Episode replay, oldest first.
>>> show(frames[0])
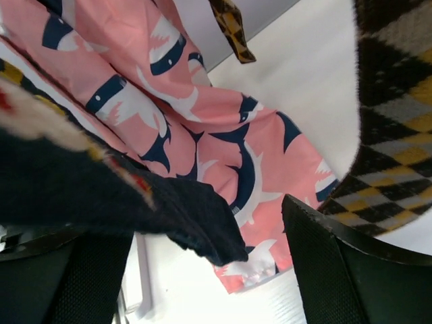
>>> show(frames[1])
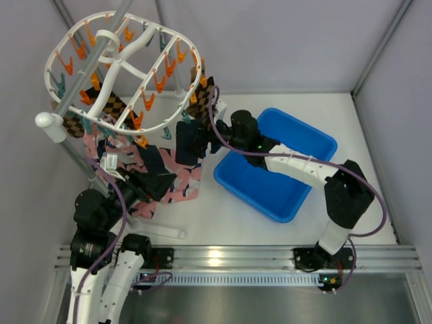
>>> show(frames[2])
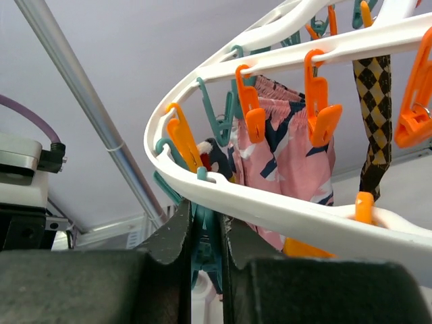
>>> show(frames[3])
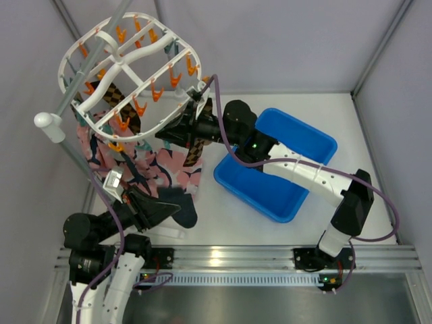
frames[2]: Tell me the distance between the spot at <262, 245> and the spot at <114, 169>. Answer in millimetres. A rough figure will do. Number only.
628
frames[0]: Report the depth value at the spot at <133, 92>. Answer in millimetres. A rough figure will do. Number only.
264
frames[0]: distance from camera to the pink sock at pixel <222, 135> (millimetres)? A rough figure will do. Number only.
369
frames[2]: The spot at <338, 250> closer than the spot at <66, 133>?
Yes.
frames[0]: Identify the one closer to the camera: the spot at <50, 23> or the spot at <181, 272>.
spot at <50, 23>
